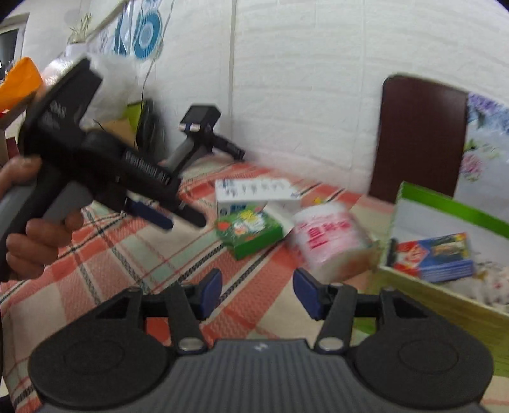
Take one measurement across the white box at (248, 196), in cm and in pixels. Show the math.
Real size ≈ 11.5 cm
Opposite edges: (216, 198), (299, 194)
Size in the image = sqrt((299 - 216)^2 + (198 - 194)^2) = 83 px
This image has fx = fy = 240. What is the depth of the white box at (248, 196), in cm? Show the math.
Distance = focal length * real size / size in the image = 240 * 11.5 / 83 = 33.3 cm
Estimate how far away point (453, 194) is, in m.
0.323
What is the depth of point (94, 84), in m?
0.129
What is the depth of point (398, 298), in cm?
7.6
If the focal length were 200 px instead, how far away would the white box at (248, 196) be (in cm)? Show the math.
Distance = focal length * real size / size in the image = 200 * 11.5 / 83 = 27.7 cm
